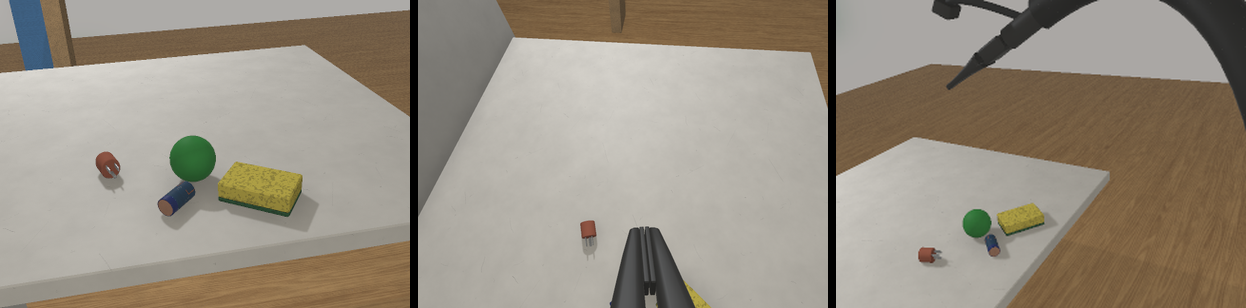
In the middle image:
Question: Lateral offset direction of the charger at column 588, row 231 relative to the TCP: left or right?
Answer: left

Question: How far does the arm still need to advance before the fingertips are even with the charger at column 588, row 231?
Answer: approx. 22.9 cm

